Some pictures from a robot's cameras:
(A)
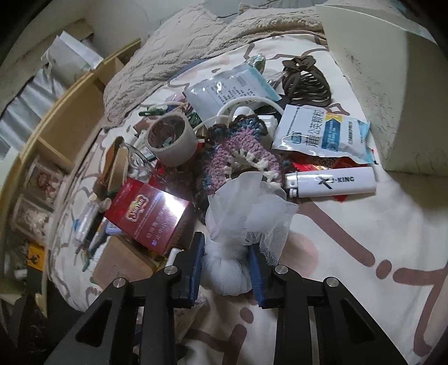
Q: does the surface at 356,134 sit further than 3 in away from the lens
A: Yes
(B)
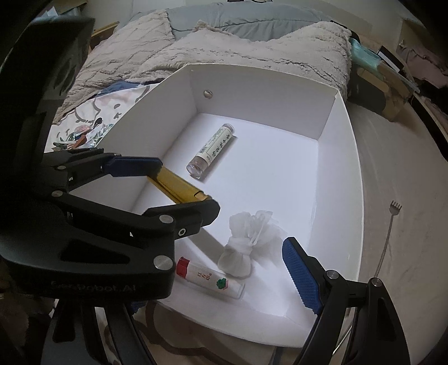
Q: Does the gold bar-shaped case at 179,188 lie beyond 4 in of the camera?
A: Yes
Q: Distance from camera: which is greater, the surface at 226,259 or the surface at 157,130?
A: the surface at 157,130
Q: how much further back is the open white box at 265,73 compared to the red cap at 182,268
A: The gap is 1.3 in.
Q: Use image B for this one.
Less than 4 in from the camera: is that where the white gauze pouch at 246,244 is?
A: No
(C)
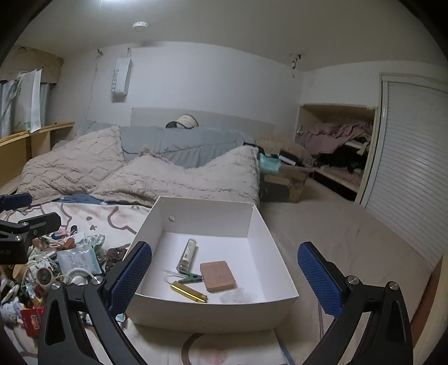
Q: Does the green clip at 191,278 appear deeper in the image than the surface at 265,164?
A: No
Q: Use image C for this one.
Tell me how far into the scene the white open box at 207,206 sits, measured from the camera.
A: The camera is 18.2 in from the white open box at 207,206.
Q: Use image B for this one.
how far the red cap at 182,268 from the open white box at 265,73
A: Roughly 11.7 in.
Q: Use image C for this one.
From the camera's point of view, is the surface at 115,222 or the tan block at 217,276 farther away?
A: Looks like the surface at 115,222.
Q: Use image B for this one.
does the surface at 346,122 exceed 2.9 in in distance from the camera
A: Yes
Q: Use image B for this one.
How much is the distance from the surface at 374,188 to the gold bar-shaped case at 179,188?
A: Close to 13.7 in.
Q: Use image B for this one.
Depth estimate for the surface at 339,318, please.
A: I'd estimate 1.7 in.
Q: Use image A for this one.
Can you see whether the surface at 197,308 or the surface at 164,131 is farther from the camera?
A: The surface at 164,131, it's more distant.
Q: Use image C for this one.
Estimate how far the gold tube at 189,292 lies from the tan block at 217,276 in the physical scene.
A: The distance is about 2.9 in.
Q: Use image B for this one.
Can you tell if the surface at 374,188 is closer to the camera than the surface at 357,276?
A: No
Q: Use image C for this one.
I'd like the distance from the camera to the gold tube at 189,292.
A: I'd say 11.6 in.
